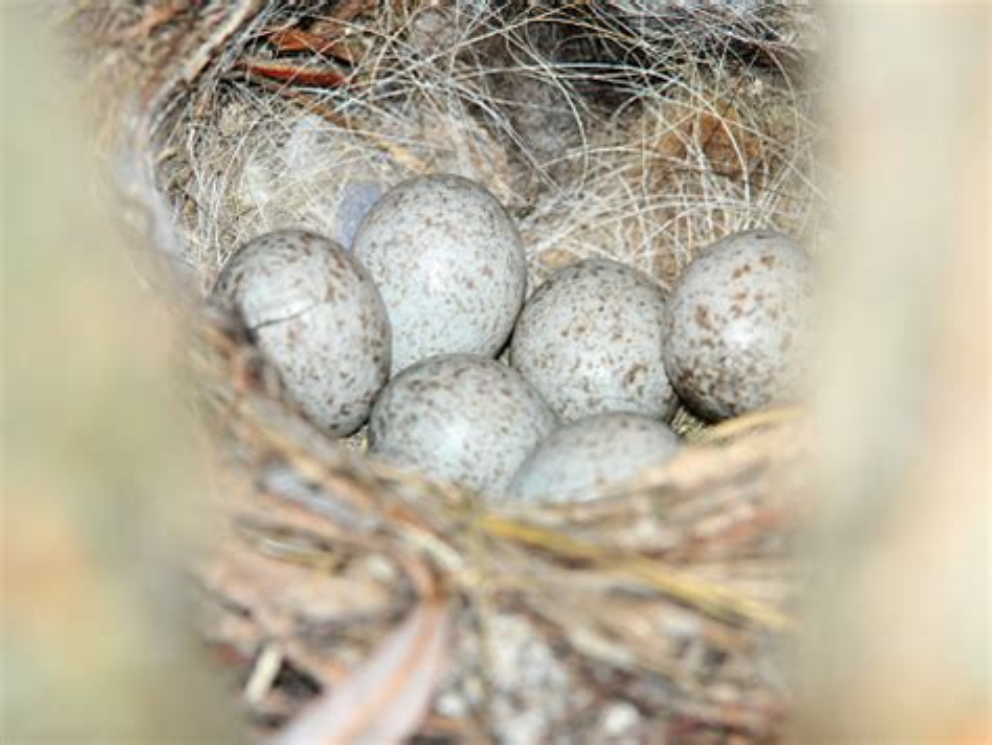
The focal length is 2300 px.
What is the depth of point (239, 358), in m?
0.155
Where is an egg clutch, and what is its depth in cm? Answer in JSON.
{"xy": [555, 337], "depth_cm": 18.7}
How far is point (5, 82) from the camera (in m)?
0.131
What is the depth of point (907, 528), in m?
0.130
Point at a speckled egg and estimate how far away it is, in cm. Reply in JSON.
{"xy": [312, 323], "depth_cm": 17.4}
